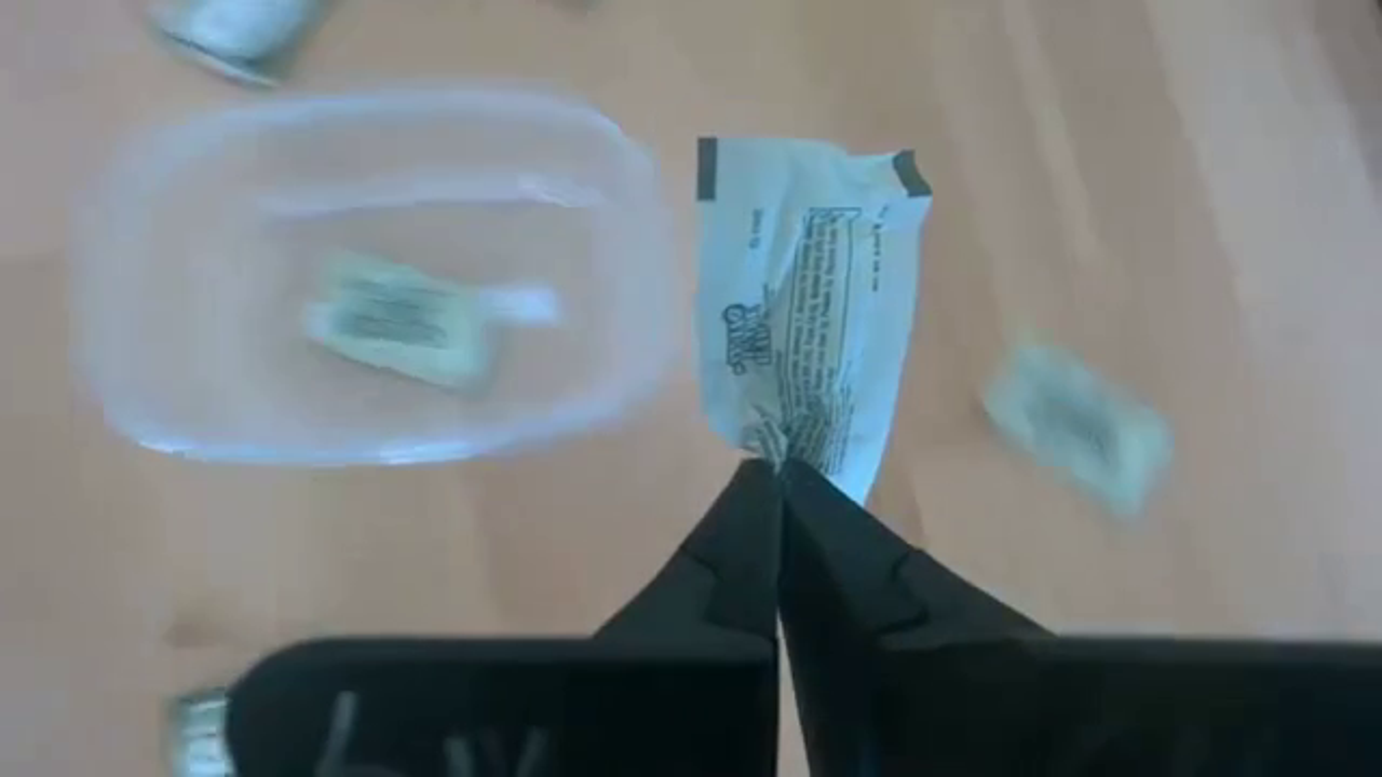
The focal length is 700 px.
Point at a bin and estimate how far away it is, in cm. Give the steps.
Pixel: (195, 303)
Endpoints: (77, 292), (668, 264)
Apparent size = sqrt((668 - 77)**2 + (292 - 264)**2) = 592 px
Real size ~ 18.5 cm
Distance from the camera = focal length * real size / apparent size = 700 * 18.5 / 592 = 21.9 cm
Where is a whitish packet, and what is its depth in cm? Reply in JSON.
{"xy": [804, 324], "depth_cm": 10.8}
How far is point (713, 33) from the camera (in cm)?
25.4
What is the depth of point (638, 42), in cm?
25.0
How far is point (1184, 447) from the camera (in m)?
0.250
